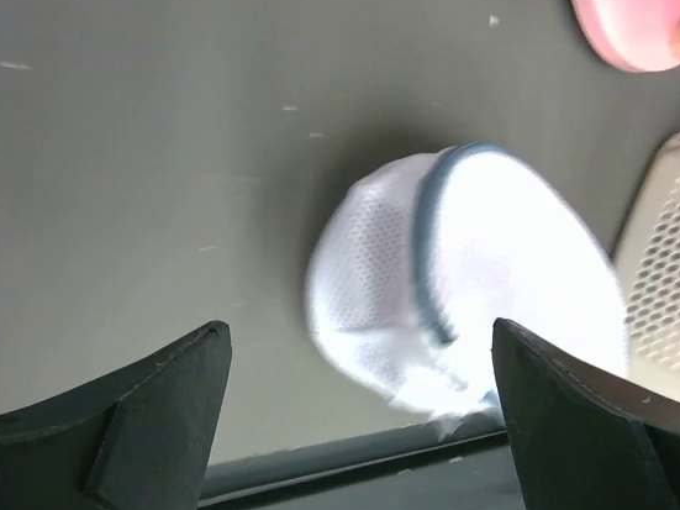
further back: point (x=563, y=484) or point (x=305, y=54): point (x=305, y=54)
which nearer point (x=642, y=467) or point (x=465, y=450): point (x=642, y=467)
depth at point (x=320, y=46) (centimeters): 27.3
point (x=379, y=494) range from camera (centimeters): 37.5
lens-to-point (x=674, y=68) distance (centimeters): 40.9
